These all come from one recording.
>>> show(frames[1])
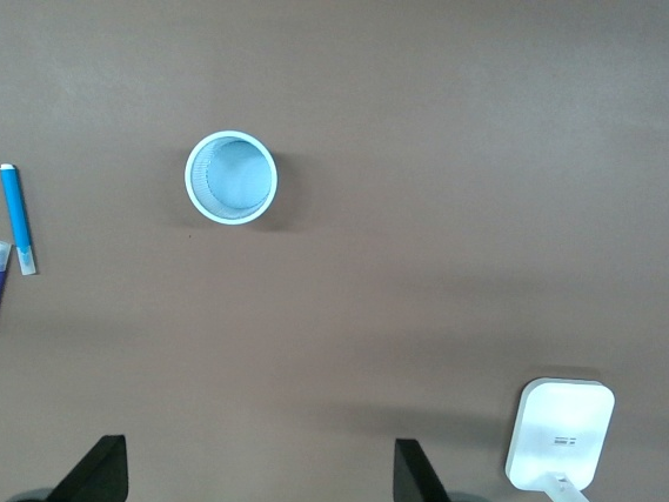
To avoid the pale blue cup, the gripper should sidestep right.
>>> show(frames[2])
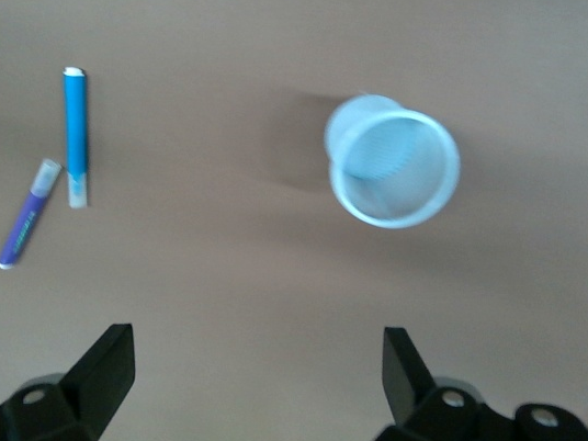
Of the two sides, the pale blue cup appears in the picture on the right.
